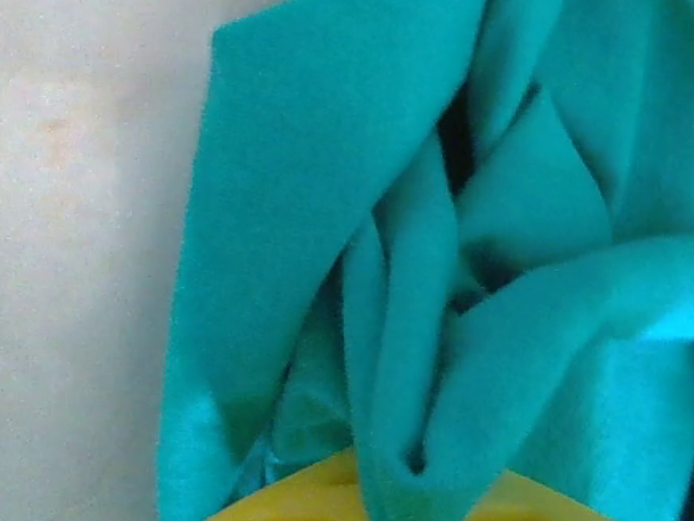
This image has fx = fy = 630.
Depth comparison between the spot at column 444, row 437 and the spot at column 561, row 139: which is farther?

Between the spot at column 561, row 139 and the spot at column 444, row 437, the one that lies farther from the camera is the spot at column 561, row 139.

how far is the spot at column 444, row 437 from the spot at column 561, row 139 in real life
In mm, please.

The spot at column 444, row 437 lies at a distance from the spot at column 561, row 139 of about 63mm.

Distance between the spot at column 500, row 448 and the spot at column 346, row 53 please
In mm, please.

distance from the spot at column 500, row 448 to the spot at column 346, row 53 is roughly 55mm

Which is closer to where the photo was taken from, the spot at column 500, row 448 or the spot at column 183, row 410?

Of the spot at column 500, row 448 and the spot at column 183, row 410, the shallower in depth is the spot at column 500, row 448.

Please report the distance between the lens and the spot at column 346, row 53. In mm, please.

The estimated depth of the spot at column 346, row 53 from the camera is 86mm.

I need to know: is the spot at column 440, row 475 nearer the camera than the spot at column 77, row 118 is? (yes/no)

Yes

